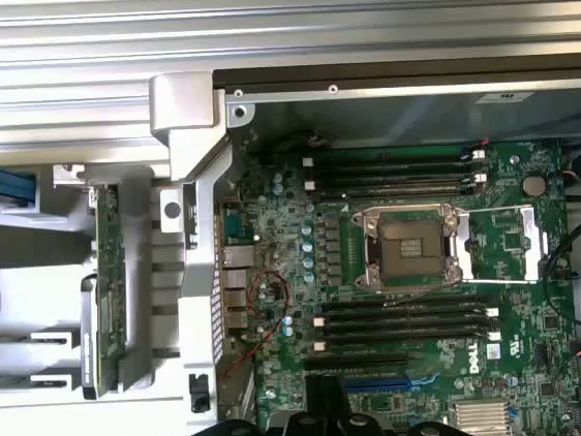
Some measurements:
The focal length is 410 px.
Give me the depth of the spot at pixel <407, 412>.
about 350 mm
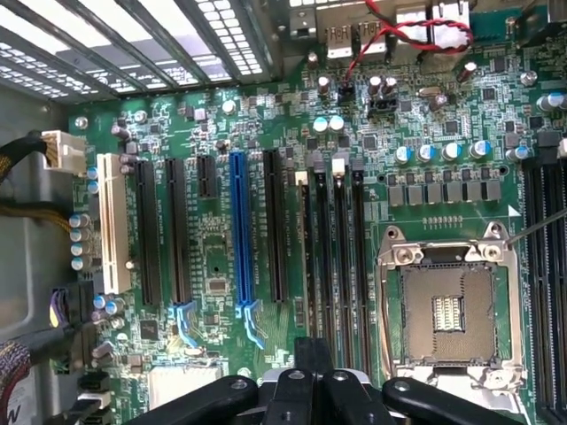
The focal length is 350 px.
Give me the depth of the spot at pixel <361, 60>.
about 198 mm
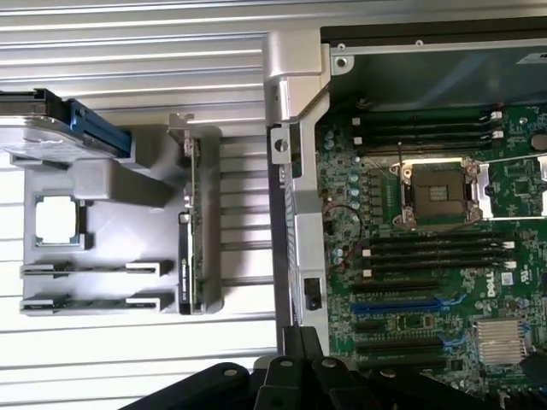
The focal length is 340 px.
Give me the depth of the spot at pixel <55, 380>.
about 369 mm
